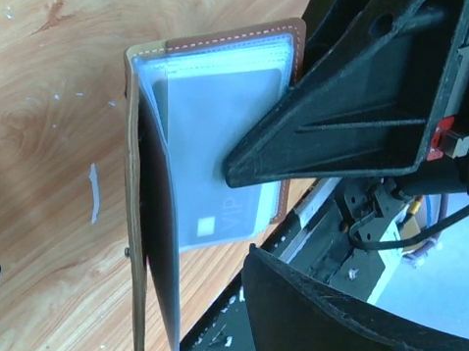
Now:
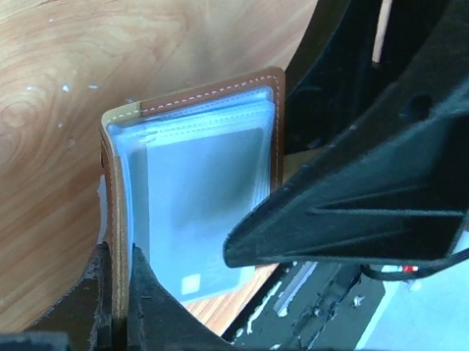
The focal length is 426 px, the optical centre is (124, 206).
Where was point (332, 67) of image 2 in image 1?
moved
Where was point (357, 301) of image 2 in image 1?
[352, 274]
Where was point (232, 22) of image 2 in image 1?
[199, 32]
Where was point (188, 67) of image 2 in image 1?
hidden
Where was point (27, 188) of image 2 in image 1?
[31, 176]
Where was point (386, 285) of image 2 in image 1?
[384, 260]
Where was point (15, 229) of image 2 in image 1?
[23, 208]
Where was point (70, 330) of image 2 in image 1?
on the gripper
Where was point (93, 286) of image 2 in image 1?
on the gripper
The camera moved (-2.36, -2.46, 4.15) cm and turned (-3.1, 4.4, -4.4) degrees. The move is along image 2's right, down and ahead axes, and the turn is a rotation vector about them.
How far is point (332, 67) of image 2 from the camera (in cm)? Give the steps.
Match in image 1: it moved, so can't triangulate
Depth ~ 16.3 cm
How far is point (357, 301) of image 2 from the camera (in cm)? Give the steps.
Match in image 1: (352, 274)
Lens distortion: small
Corrected for the turn = (352, 274) rotated by (3.1, -4.4, 4.4) degrees = (305, 264)
Shift in x = 305 - 357 = -52 px
Pixels from centre = 305 - 124 = 181 px
Depth = (focal length * move right - pixels from centre * move ahead) / shift = (426 * (-2.36) - 181 * 4.15) / (-52) = (-1005.36 - 751.15) / (-52) = -1756.51 / (-52) = 33.8 cm
